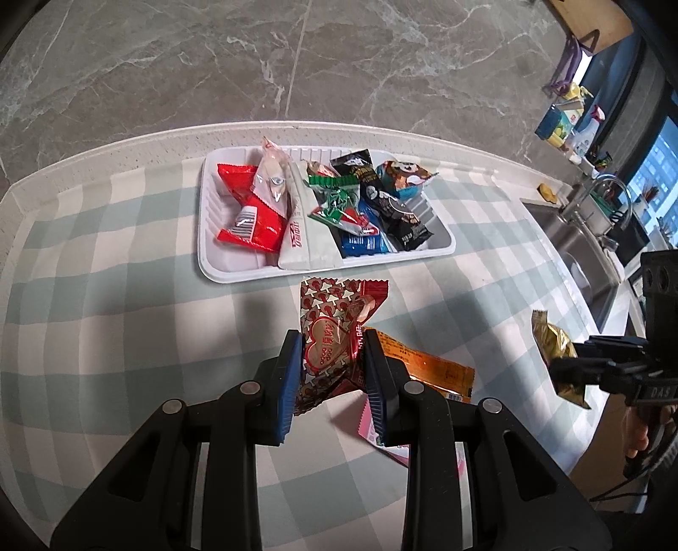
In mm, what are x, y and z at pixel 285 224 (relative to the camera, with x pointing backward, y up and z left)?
(-235, 44, 41)

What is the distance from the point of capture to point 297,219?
0.724 ft

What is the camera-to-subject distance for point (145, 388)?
0.489 feet

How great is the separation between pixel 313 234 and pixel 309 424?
0.508 feet

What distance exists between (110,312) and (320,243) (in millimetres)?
203

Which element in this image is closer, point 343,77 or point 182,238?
point 182,238

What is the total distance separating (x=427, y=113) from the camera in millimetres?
351

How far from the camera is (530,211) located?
591 mm

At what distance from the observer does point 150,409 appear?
0.14 m

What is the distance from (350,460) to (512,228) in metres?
0.47

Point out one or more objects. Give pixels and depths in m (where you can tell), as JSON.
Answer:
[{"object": "orange packet", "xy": [428, 364], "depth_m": 0.209}, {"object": "sink", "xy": [571, 250]}, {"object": "white tray", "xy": [208, 237], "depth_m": 0.210}, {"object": "pink packet", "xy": [368, 428]}, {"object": "red snack packet", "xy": [334, 334], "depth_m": 0.115}, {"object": "desk", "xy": [126, 296], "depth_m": 0.183}]

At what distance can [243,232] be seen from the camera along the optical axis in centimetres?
21.3

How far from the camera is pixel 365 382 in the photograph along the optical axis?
0.347ft

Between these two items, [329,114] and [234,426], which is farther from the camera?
[329,114]

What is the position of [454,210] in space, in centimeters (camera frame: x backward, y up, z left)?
(-37.7, 9.9, -19.7)

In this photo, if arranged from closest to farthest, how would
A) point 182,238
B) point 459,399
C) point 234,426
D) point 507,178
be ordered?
point 234,426, point 459,399, point 182,238, point 507,178

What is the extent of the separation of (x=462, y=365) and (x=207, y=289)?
0.807 ft

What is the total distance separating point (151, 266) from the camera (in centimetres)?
20.6
